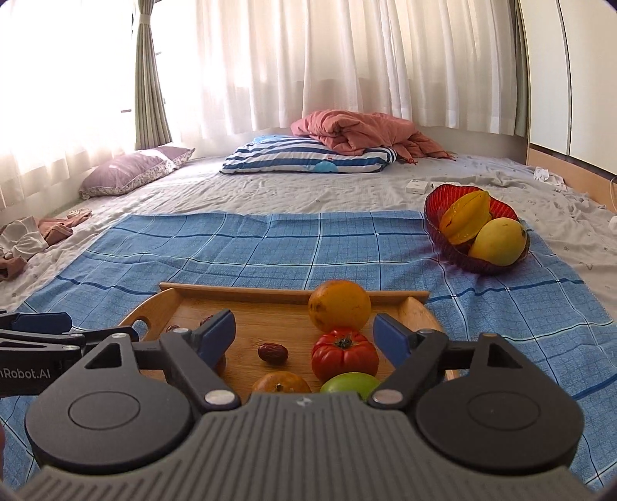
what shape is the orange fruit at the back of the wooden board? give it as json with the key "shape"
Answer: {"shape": "round"}
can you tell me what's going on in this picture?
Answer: a black two-fingered gripper is held over a wooden tray of fruit and a tomato on a blue cloth, with a bowl of yellow fruit off to the side and pillows and curtains behind.
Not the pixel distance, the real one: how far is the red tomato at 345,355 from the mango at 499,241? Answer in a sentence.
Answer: I'd say 31.5 cm.
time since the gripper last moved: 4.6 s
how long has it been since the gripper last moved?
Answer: it's been 4.6 s since the gripper last moved.
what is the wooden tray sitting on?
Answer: it's sitting on a blue checked cloth.
